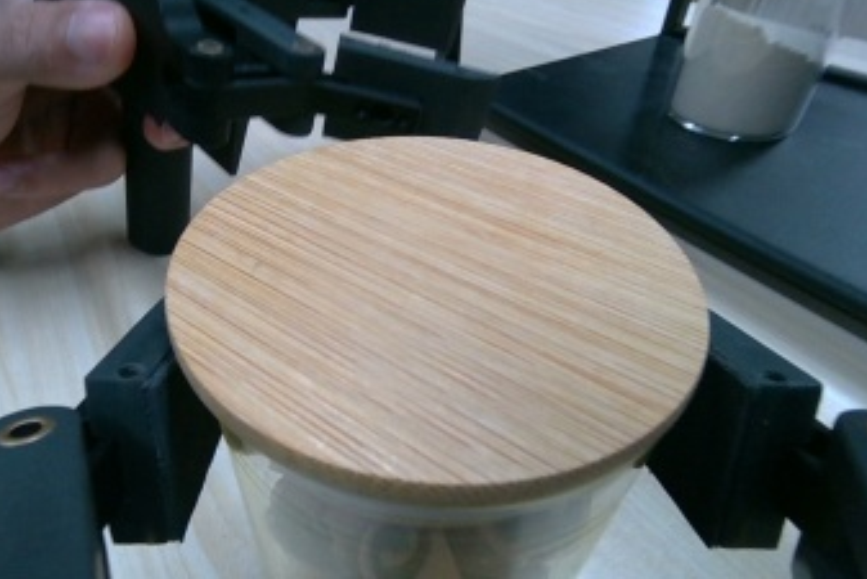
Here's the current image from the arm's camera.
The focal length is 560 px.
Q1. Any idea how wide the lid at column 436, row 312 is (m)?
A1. 0.059 meters.

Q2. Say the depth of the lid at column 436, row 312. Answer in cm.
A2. 6.1 centimeters.

